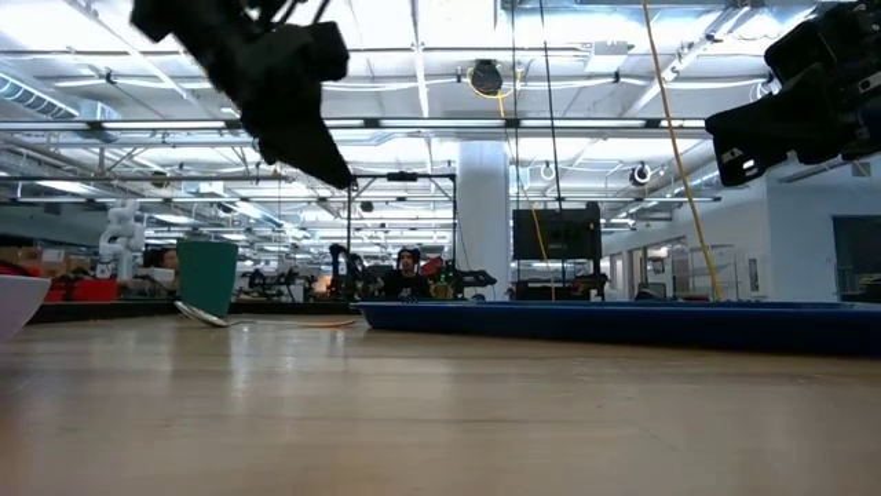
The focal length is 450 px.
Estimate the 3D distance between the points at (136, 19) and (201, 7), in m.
0.056
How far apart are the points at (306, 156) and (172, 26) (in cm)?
15.0
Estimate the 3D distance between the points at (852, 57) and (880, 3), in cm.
3.8
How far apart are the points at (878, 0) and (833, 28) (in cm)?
2.9
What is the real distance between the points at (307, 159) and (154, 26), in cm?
17.2
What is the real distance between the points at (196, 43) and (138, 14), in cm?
5.3
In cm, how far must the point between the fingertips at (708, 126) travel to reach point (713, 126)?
0.5
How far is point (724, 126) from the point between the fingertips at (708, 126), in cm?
1.1
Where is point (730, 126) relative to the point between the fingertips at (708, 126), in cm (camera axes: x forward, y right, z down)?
-0.7, 1.2, 0.2
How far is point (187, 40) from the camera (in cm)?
36.1
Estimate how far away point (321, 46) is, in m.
0.378
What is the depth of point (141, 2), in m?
0.365
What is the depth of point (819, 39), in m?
0.346
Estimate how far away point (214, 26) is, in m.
0.355
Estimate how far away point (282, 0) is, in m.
0.388
